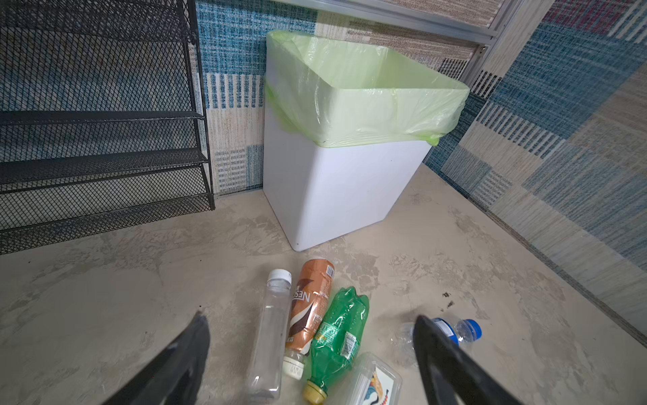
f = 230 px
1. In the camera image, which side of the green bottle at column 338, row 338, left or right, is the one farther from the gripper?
right
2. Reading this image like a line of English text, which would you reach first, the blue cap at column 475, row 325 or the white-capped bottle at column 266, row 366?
the white-capped bottle
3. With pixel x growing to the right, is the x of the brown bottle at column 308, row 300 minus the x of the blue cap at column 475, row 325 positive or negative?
negative
